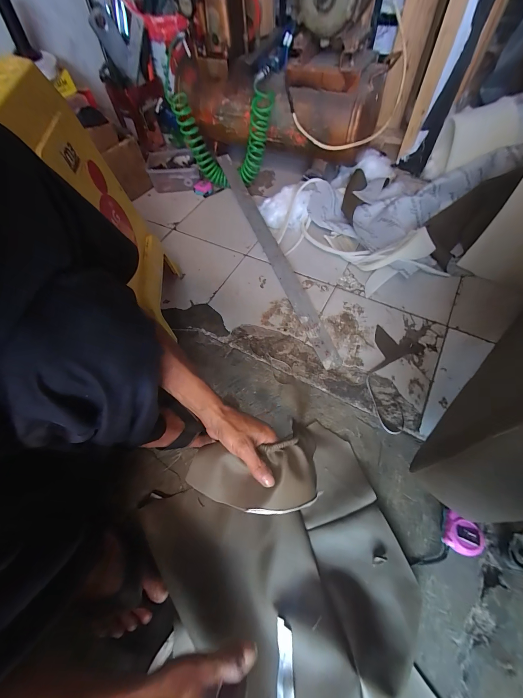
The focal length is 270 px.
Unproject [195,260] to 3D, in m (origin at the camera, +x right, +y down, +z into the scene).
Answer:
(-0.211, -0.281, 0.855)

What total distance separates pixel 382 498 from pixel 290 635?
0.262 m

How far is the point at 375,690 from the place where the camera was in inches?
13.93

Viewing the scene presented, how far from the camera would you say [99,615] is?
1.374 feet

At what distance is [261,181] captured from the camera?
3.333 ft

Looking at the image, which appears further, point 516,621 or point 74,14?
point 74,14

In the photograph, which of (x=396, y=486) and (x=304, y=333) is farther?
(x=304, y=333)

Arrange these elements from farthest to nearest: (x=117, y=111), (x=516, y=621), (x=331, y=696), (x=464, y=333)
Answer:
(x=117, y=111) → (x=464, y=333) → (x=516, y=621) → (x=331, y=696)

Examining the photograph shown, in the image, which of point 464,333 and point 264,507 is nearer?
point 264,507

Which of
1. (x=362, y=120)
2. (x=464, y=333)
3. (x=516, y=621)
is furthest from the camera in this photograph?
(x=362, y=120)

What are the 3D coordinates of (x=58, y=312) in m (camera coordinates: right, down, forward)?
(-0.150, -0.027, 0.198)

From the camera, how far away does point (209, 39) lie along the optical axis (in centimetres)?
77.5

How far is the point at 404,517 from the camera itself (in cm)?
49.6

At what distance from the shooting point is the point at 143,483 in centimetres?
54.7

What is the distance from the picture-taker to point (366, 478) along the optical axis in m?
0.517

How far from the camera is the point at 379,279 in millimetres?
727

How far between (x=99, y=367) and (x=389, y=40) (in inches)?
60.97

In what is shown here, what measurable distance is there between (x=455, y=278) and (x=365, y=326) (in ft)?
1.002

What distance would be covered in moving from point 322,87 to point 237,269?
53.7 cm

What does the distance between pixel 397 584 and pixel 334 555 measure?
0.334 ft

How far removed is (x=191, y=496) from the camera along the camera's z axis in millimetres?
530

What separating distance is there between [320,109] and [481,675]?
120.4 centimetres

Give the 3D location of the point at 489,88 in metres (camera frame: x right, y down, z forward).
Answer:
(0.944, -1.078, 1.115)
